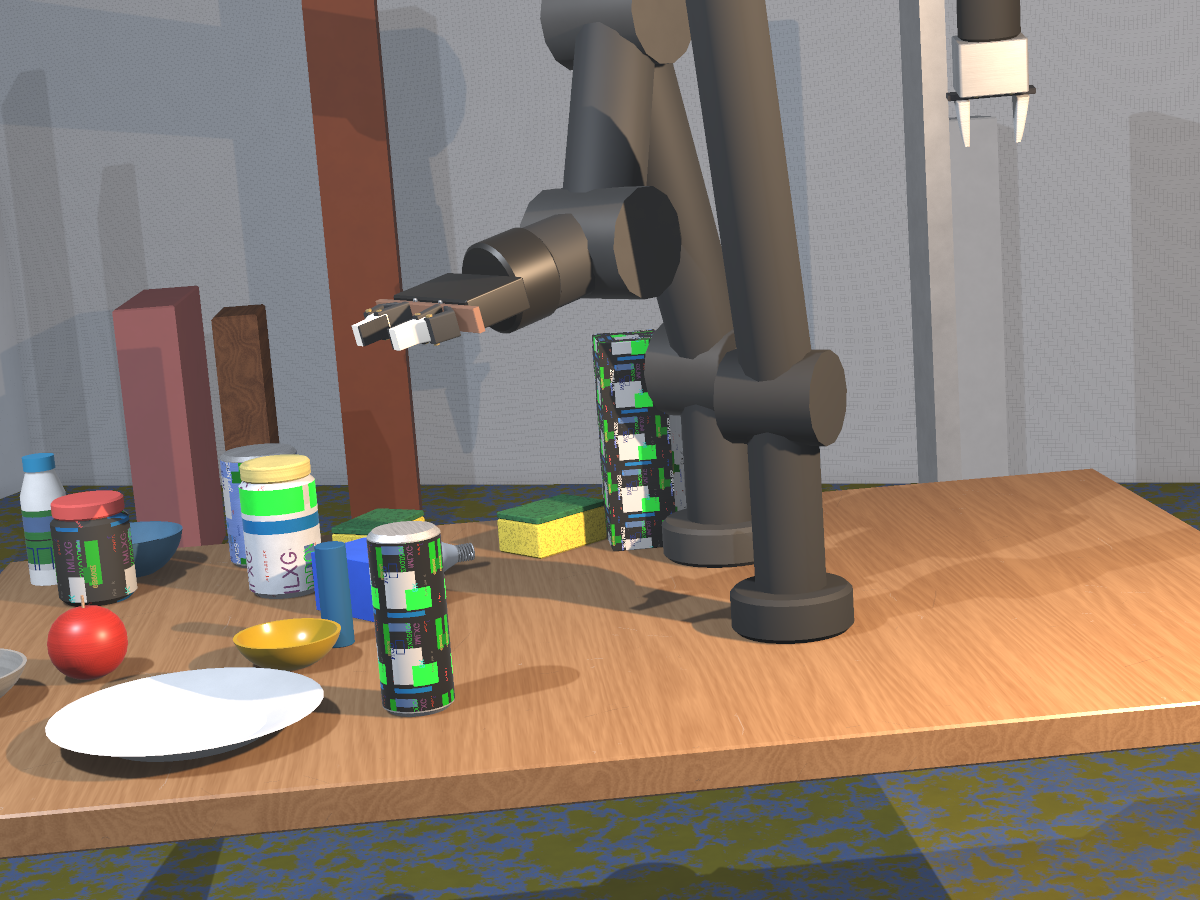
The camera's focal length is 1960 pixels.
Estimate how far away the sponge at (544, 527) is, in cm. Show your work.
Physical span ≈ 10.6 cm
Endpoints: (499, 540), (604, 511)
Span in the image = √((604 - 499)² + (540 - 511)²) = 109 px
Depth = focal length × physical span / span in the image = 1960 × 10.6 / 109 = 190.6 cm
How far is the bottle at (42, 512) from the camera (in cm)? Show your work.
Physical span ≈ 12.7 cm
Endpoints: (42, 585), (43, 453)
Span in the image = √((43 - 42)² + (585 - 453)²) = 132 px
Depth = focal length × physical span / span in the image = 1960 × 12.7 / 132 = 188.6 cm
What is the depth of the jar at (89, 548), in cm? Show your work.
Physical span ≈ 7.0 cm
Endpoints: (53, 553), (131, 543)
Span in the image = √((131 - 53)² + (553 - 543)²) = 79 px
Depth = focal length × physical span / span in the image = 1960 × 7.0 / 79 = 173.7 cm
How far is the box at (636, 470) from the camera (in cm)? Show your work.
Physical span ≈ 20.6 cm
Endpoints: (627, 331), (642, 548)
Span in the image = √((642 - 627)² + (548 - 331)²) = 218 px
Depth = focal length × physical span / span in the image = 1960 × 20.6 / 218 = 185.2 cm
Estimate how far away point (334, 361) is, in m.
5.45
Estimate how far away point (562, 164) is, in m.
5.13
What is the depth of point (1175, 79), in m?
4.62
